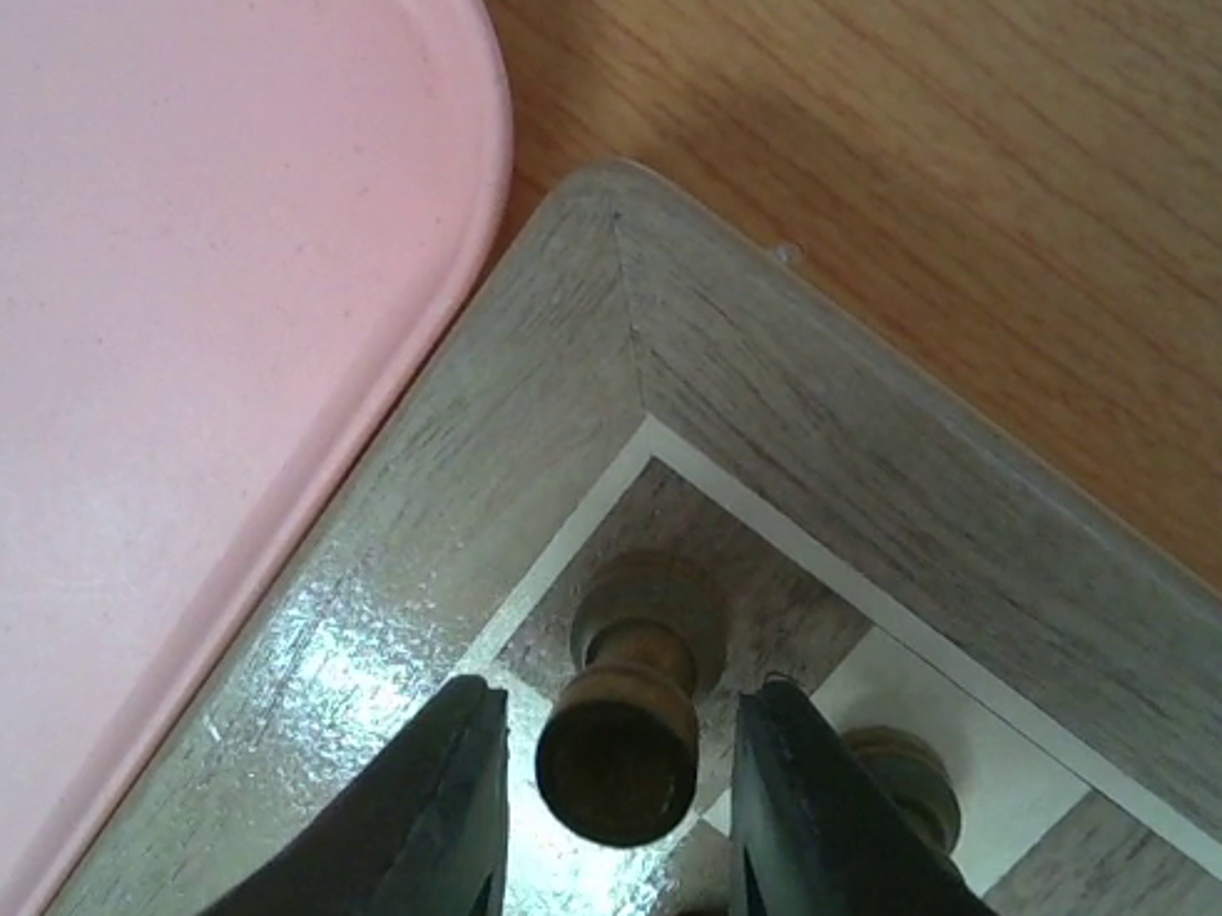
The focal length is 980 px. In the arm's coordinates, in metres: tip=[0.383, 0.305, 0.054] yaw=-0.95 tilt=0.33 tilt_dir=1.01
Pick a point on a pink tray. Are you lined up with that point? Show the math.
Pink tray: at (165, 93)
Where the gripper would land: (629, 734)
Error right in the picture: about -0.067 m
Error up in the picture: about 0.068 m
Picture right, in the arm's axes = (cos(yaw), sin(yaw)) = (cos(-0.95), sin(-0.95)) = (0.582, -0.813)
Picture up, in the arm's axes = (-sin(yaw), cos(yaw)) = (0.813, 0.582)
Move = error right * picture right + error up * picture up = -0.067 * (0.582, -0.813) + 0.068 * (0.813, 0.582) = (0.016, 0.094) m
Goal = tip + move = (0.383, 0.305) + (0.016, 0.094) = (0.399, 0.399) m
Length of the move = sqrt(0.016^2 + 0.094^2) = 0.095 m
Lined up (within 0.02 m)? 0.095 >= 0.02, so no
